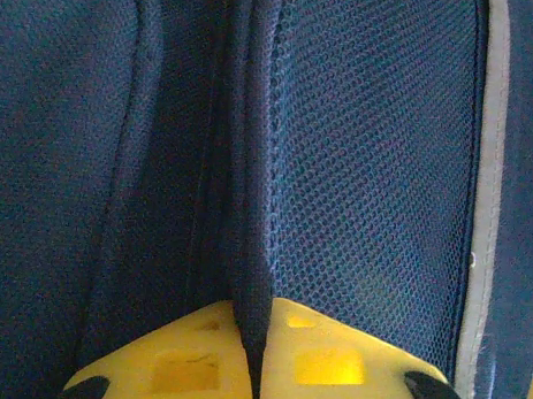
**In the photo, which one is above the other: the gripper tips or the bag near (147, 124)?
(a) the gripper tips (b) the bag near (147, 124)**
(b) the bag near (147, 124)

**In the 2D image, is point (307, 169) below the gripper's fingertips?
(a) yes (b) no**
(b) no

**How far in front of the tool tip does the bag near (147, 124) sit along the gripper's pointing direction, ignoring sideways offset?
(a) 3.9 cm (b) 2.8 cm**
(b) 2.8 cm

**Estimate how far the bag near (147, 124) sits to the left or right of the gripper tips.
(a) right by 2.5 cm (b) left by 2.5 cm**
(b) left by 2.5 cm

